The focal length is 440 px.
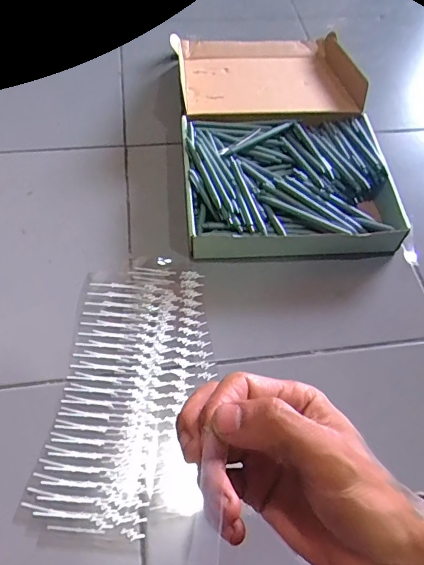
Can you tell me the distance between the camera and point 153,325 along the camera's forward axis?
22.03 inches

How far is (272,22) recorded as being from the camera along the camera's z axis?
38.05 inches

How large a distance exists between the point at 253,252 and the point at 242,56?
1.556ft

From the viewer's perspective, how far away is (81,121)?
0.756 meters

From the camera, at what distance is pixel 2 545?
1.420 feet

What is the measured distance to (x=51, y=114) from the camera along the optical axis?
76.9 centimetres

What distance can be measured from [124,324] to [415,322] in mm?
384

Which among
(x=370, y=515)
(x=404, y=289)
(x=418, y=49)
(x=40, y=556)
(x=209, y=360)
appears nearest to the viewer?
(x=370, y=515)

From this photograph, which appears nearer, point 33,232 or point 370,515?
point 370,515

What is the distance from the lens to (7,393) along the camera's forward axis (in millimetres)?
505

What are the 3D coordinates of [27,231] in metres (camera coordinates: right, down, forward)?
(-0.263, -0.073, 0.626)

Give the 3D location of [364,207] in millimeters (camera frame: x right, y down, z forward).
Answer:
(216, -107, 624)

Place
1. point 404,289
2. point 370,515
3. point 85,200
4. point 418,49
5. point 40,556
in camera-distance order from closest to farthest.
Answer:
point 370,515, point 40,556, point 404,289, point 85,200, point 418,49

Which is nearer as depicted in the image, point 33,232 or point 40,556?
point 40,556

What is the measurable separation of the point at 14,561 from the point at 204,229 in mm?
428

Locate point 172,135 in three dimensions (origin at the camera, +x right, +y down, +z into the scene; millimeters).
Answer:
(-66, -242, 727)

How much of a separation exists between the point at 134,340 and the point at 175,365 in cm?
6.1

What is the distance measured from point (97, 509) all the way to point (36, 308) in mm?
255

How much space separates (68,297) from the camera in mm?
576

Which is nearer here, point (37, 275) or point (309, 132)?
point (37, 275)

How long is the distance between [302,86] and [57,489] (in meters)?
0.710

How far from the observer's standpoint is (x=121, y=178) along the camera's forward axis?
2.261ft

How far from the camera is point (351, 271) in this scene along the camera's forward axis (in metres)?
0.602
